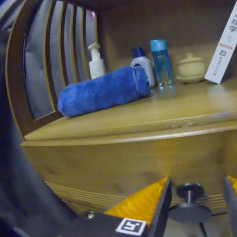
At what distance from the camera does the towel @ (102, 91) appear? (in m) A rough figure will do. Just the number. 0.27
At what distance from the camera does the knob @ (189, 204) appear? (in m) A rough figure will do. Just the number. 0.10
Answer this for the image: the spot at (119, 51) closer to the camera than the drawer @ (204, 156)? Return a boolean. False
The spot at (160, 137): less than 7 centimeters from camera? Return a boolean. False
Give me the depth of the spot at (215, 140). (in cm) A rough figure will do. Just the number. 11
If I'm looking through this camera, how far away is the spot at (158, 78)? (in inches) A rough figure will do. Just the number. 16
